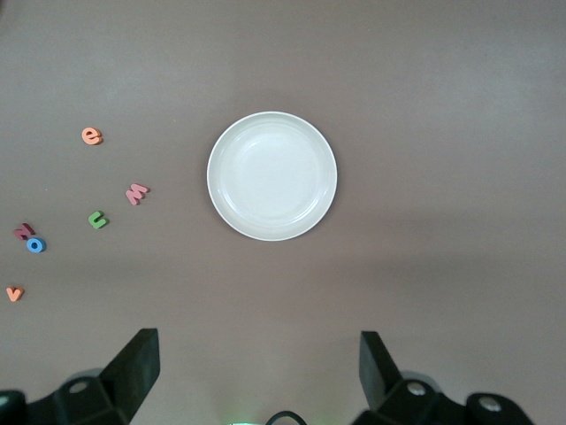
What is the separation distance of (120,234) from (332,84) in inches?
16.43

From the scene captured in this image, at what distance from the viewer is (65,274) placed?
585mm

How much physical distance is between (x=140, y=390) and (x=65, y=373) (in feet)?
2.144

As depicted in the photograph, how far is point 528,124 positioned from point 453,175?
0.447 ft

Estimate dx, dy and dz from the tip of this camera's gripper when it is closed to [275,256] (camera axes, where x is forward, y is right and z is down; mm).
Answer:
(415, -6, 12)

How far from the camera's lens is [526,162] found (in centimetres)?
54.3

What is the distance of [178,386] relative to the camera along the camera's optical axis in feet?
2.096

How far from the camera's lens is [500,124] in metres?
0.529

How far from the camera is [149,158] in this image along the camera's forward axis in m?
0.539

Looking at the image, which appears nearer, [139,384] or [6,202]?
[139,384]

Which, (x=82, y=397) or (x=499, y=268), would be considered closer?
(x=82, y=397)

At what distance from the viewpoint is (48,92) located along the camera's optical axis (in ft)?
1.689

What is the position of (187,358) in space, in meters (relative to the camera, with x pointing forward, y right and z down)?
(0.625, -0.180, 0.265)

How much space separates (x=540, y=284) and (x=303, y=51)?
560 millimetres

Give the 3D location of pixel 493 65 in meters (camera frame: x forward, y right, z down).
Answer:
(0.509, 0.314, -0.222)

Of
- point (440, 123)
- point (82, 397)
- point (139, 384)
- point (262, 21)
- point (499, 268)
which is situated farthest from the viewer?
point (499, 268)

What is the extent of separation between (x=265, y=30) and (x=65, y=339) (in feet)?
2.063

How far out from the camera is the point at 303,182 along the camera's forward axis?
545mm

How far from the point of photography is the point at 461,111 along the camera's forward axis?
0.524 m

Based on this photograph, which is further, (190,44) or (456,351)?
(456,351)

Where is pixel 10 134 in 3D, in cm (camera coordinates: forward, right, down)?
(52.9, -43.0, -12.4)

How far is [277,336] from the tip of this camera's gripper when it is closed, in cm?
47.8

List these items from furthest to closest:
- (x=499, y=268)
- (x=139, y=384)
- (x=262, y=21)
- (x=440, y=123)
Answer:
(x=499, y=268)
(x=440, y=123)
(x=262, y=21)
(x=139, y=384)

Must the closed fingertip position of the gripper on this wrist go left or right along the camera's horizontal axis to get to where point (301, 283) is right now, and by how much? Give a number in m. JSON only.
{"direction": "right", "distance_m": 0.038}

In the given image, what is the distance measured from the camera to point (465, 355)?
623 millimetres

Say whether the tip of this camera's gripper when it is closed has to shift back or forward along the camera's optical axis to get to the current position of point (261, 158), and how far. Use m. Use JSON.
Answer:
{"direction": "forward", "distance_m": 0.372}

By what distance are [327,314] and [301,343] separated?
0.075 m
